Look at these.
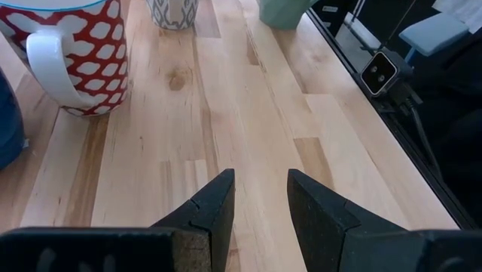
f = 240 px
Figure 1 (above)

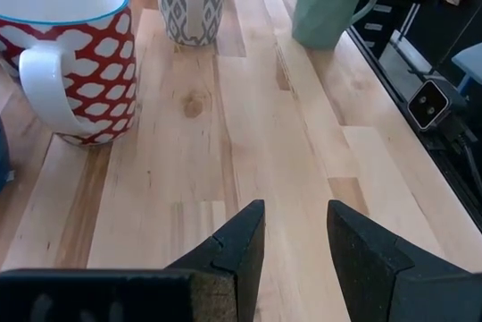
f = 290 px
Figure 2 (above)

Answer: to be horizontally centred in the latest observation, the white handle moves right.
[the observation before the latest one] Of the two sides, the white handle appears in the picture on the left.
